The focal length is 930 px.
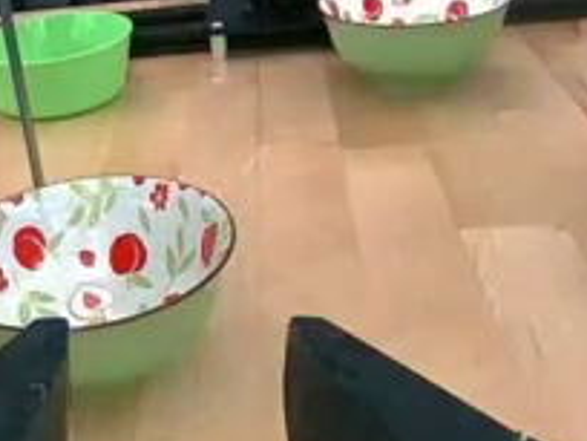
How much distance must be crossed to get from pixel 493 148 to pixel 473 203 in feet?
0.232

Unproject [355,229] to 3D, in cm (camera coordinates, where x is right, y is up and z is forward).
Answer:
(2.8, -0.4, 48.0)

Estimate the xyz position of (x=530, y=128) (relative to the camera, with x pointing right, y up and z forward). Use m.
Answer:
(0.133, 0.054, 0.579)

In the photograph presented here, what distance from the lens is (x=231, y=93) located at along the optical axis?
661mm

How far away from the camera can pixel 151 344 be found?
13.13 inches

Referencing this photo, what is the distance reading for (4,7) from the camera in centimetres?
41.8

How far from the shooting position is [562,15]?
30.14 inches

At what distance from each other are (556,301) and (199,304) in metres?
0.163

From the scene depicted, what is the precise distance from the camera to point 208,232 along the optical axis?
38.7 centimetres

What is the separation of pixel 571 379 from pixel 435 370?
0.047 m

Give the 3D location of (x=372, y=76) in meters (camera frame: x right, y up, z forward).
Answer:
(0.051, 0.100, 0.669)

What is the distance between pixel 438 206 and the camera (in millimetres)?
497

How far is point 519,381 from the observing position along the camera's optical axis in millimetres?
373

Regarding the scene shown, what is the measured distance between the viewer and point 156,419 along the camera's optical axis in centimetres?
35.8

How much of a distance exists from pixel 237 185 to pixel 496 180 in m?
0.136

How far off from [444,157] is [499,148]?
0.105 feet

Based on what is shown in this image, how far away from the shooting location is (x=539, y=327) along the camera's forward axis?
40.3 centimetres
